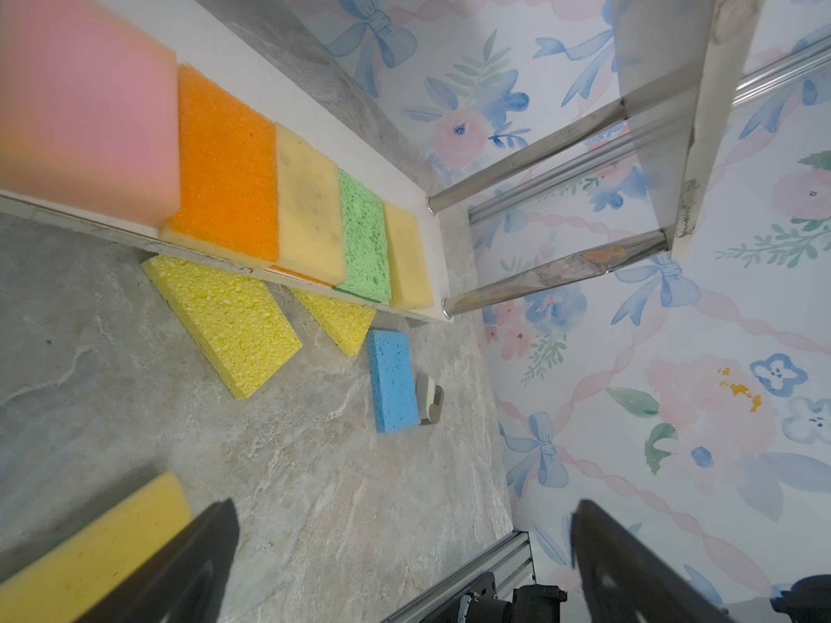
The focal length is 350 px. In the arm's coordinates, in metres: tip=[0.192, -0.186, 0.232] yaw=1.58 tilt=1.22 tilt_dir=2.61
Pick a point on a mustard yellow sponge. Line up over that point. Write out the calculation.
Mustard yellow sponge: at (74, 551)
Going straight down, the gripper lands at: (115, 509)
Gap right in the image: about -0.012 m
Gap up in the image: about -0.018 m
Image right, in the arm's axes = (cos(yaw), sin(yaw)) = (cos(1.58), sin(1.58)) = (-0.009, 1.000)
Image up, in the arm's axes = (-sin(yaw), cos(yaw)) = (-1.000, -0.009)
Move = gap right * image right + gap up * image up = -0.012 * (-0.009, 1.000) + (-0.018) * (-1.000, -0.009) = (0.018, -0.012) m
New position = tip + move = (0.192, -0.186) + (0.018, -0.012) = (0.210, -0.198) m
Length of the move = sqrt(0.018^2 + (-0.012)^2) = 0.022 m
Lined up already (within 0.02 m)? 0.022 >= 0.02, so no
